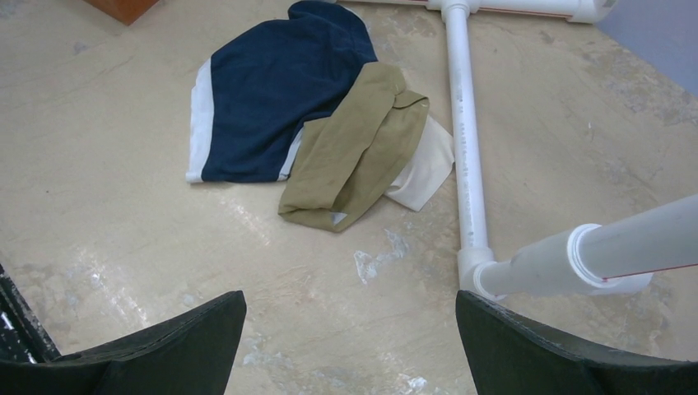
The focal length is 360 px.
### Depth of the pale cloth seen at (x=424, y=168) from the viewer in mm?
389 millimetres

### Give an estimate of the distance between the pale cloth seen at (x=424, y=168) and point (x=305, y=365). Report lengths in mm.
230 millimetres

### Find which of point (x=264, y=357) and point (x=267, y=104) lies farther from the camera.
point (x=267, y=104)

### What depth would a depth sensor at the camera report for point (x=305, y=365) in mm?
316 millimetres

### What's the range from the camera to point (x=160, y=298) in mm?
327 millimetres

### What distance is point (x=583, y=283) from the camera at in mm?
180 millimetres

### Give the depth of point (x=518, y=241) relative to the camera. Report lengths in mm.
369 millimetres

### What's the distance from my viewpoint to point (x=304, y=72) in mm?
405 millimetres

